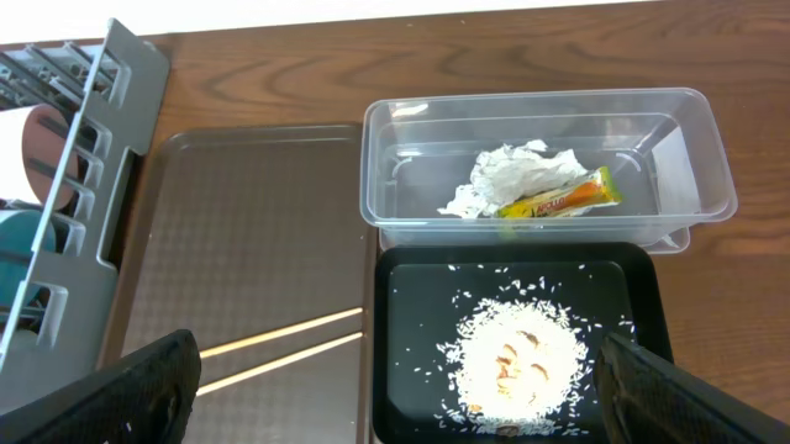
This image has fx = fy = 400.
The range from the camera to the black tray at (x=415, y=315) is 42 centimetres.
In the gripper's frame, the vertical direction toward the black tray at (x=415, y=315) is down.
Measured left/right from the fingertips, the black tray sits 2 centimetres to the right.
